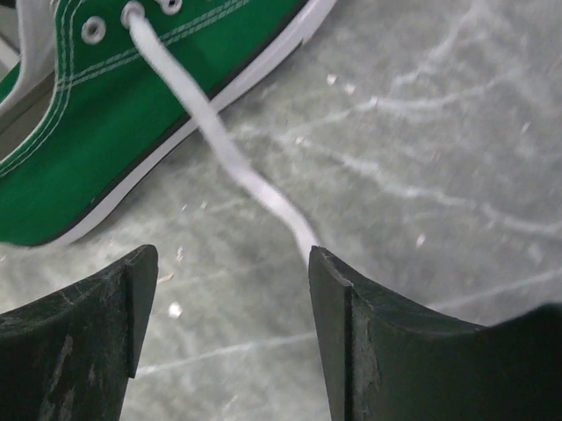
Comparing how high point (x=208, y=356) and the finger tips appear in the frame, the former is lower.
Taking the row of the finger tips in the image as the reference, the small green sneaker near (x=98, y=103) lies above it.
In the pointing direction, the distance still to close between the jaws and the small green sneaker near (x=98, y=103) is 54 mm.
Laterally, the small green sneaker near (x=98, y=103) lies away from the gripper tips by 56 mm to the left.
